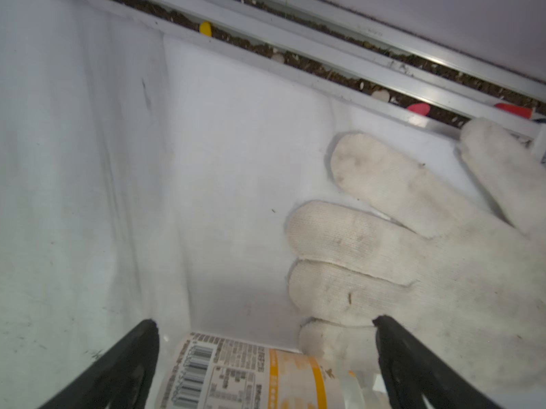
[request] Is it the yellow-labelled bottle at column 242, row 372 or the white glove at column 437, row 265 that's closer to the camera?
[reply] That's the yellow-labelled bottle.
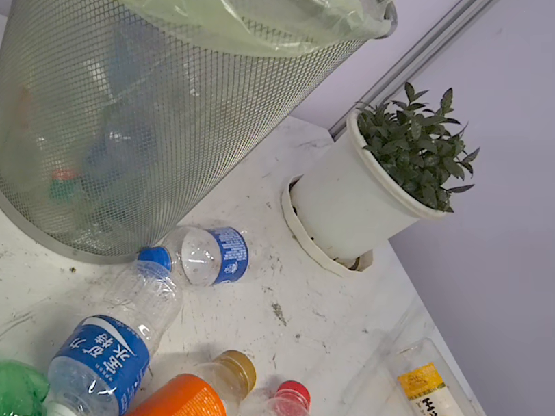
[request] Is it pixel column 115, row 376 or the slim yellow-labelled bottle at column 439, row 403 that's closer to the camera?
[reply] That's pixel column 115, row 376.
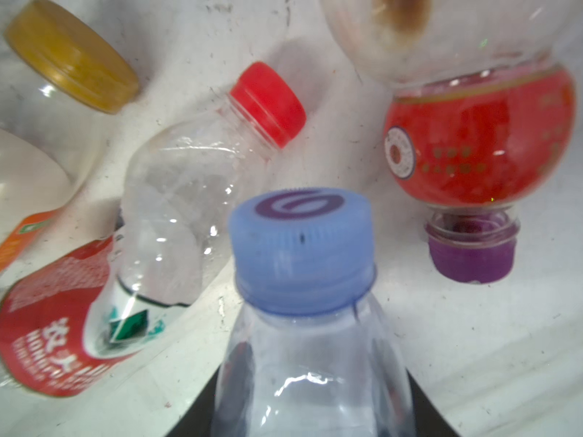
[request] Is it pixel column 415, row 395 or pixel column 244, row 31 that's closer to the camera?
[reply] That's pixel column 415, row 395.
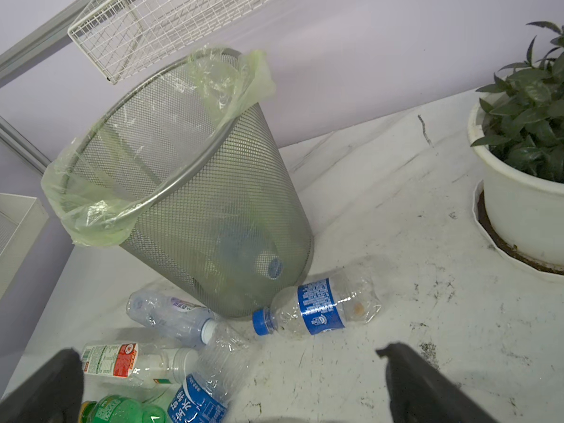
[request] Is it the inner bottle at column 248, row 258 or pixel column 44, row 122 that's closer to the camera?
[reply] That's the inner bottle at column 248, row 258.
